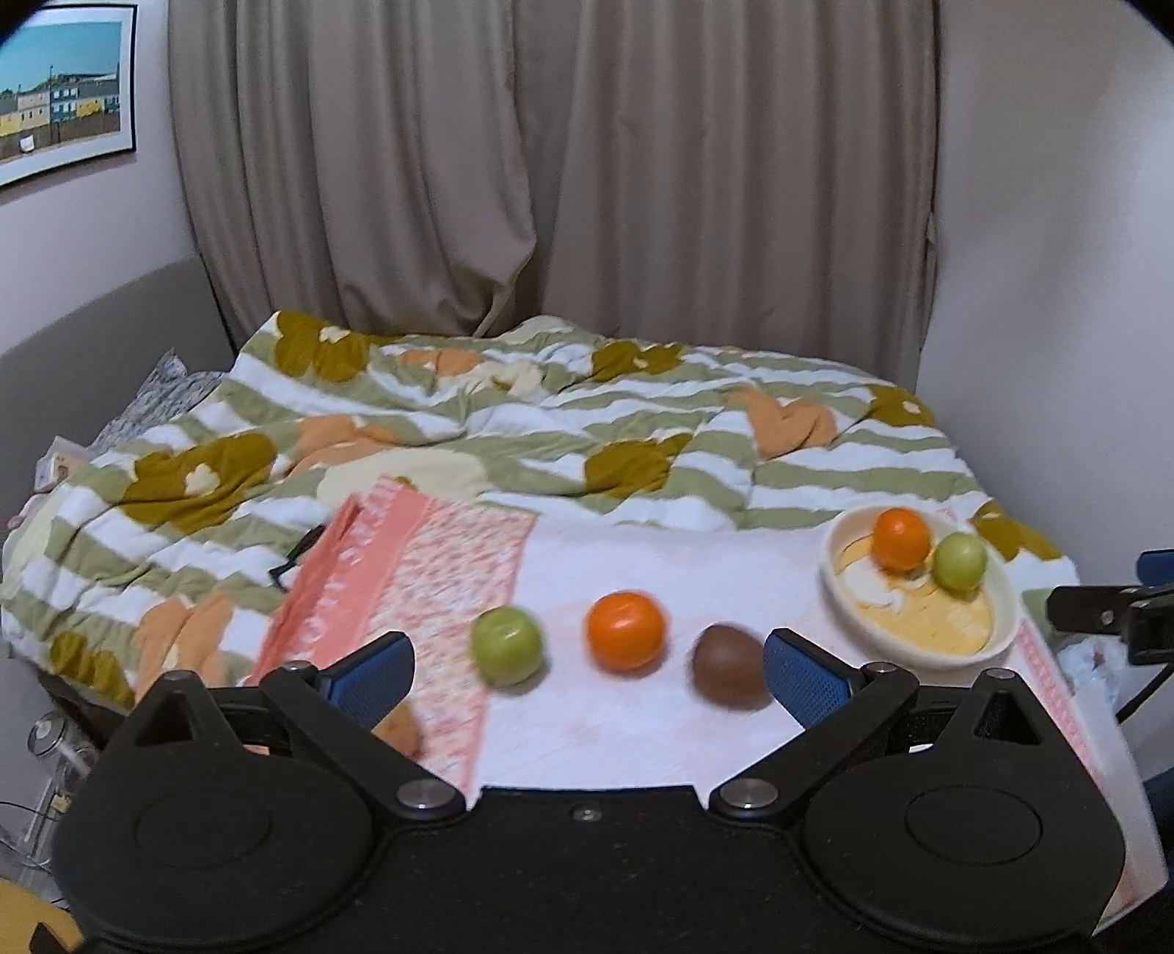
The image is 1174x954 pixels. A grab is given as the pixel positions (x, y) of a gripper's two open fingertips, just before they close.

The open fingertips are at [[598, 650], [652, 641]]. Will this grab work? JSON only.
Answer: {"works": false, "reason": "too_narrow"}

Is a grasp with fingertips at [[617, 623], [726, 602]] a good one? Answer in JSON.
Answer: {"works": false, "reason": "finger_hits_object"}

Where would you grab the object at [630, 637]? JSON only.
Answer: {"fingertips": [[569, 663], [676, 620]]}

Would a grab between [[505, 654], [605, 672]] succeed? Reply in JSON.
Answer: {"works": false, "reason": "finger_hits_object"}

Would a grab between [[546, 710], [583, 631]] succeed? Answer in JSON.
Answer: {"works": false, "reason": "misses"}

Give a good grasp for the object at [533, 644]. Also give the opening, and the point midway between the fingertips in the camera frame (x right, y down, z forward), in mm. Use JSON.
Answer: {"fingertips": [[459, 665], [561, 648]], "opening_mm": 72, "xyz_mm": [-53, 100, 368]}

